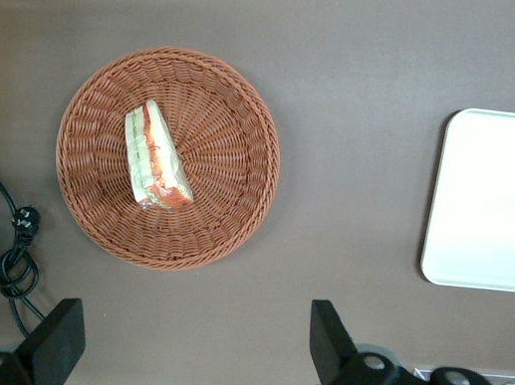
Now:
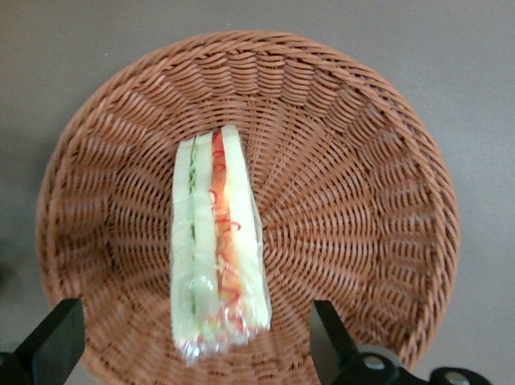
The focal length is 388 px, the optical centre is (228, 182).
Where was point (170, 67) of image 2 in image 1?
[111, 75]
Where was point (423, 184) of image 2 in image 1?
[254, 113]
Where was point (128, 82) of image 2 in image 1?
[90, 87]
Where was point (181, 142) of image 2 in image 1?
[127, 114]
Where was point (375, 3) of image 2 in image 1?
[220, 16]
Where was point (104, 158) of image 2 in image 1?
[86, 131]
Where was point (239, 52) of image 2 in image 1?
[145, 60]
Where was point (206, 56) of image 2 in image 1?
[129, 65]
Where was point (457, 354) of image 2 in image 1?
[307, 205]
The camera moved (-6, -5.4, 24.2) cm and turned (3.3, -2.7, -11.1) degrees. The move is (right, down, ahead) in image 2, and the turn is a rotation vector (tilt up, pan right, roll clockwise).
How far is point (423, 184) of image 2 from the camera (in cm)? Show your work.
Match in image 1: (254, 113)
Lens distortion: small
Without the rotation = (254, 113) rotated by (-3.3, 2.7, 11.1) degrees = (283, 143)
Parallax in x = 283 - 423 = -140 px
Pixels from centre = 283 - 228 = 55 px
Depth = (focal length * move right - pixels from centre * move ahead) / parallax = (388 * (-6) - 55 * 24.2) / (-140) = (-2328 - 1331) / (-140) = -3659 / (-140) = 26.1 cm
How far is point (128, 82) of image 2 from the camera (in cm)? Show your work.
Match in image 1: (90, 87)
Lens distortion: small
Without the rotation = (90, 87) rotated by (-3.3, 2.7, 11.1) degrees = (130, 89)
Parallax in y = 89 - 82 = 7 px, too small to triangulate
Estimated depth ≈ 25.8 cm
